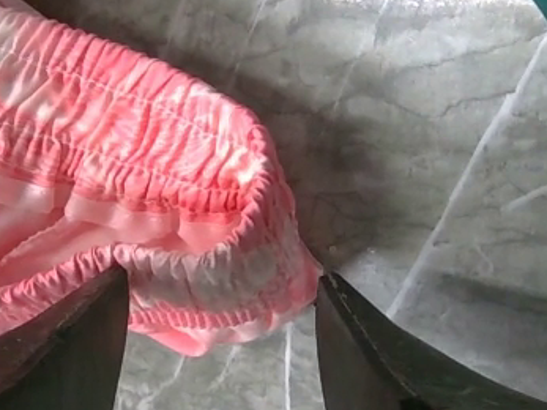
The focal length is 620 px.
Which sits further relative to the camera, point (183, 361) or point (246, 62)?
point (183, 361)

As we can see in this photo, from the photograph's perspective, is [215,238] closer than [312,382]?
Yes

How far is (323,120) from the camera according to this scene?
0.179m

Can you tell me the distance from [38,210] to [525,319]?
0.437 feet

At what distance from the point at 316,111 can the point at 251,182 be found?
0.122ft

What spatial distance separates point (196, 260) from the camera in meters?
0.148

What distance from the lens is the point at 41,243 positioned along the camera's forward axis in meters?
0.175

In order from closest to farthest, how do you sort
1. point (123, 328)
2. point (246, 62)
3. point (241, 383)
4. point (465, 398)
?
1. point (465, 398)
2. point (123, 328)
3. point (246, 62)
4. point (241, 383)

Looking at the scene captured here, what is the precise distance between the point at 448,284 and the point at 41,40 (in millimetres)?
127

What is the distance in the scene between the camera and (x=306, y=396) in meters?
0.199

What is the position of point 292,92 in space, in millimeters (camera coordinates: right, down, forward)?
(5, -33, 183)

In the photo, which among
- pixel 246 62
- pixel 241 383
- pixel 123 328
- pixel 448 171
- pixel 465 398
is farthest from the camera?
pixel 241 383

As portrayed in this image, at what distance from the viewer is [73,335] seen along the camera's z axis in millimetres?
101

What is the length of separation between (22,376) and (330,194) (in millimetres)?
115

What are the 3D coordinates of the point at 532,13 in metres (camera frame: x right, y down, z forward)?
(0.059, -0.044, 0.145)

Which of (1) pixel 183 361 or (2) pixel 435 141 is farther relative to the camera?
(1) pixel 183 361

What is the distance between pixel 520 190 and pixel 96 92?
11.2 centimetres

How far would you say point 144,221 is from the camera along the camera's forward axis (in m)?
0.169

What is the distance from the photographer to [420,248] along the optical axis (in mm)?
169

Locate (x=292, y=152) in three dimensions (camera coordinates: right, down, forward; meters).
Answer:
(0.005, -0.016, 0.187)

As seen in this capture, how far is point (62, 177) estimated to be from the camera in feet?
0.562

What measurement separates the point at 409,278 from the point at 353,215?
0.076 ft

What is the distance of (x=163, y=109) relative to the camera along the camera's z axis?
6.50 inches
